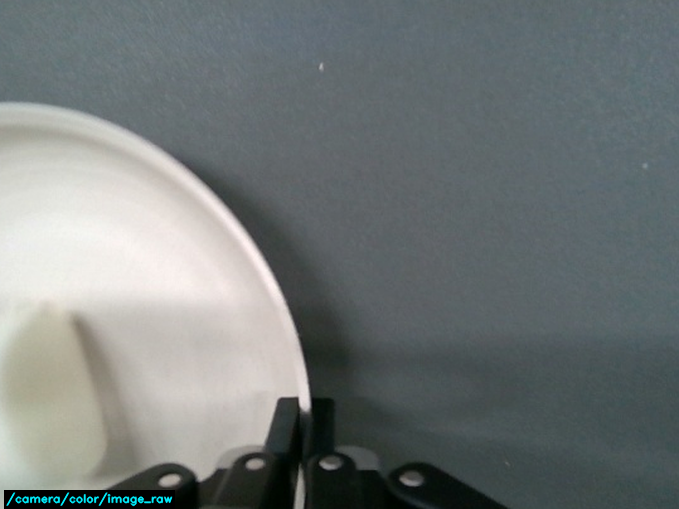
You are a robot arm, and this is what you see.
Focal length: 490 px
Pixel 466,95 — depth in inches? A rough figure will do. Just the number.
6

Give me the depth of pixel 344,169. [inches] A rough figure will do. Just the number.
7

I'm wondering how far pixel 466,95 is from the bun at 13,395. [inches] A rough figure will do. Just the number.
7

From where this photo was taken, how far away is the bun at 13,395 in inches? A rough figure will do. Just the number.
7

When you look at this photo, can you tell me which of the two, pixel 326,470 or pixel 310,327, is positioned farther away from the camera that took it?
pixel 310,327

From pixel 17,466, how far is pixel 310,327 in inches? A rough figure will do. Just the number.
5

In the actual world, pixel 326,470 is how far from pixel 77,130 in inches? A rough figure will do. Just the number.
5

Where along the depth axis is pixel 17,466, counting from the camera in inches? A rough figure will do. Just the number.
7

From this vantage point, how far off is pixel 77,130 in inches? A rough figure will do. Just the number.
6

